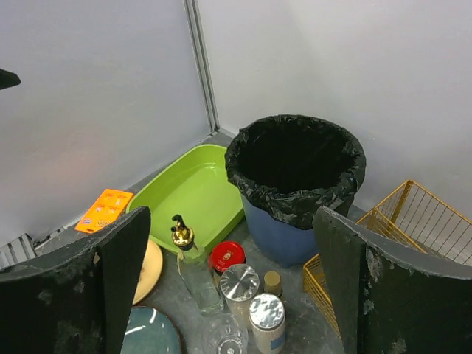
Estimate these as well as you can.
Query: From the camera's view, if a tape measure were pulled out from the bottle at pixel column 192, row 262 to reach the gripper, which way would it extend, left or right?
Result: Right
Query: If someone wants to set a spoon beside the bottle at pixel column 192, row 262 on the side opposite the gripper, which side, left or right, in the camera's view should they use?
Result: Left
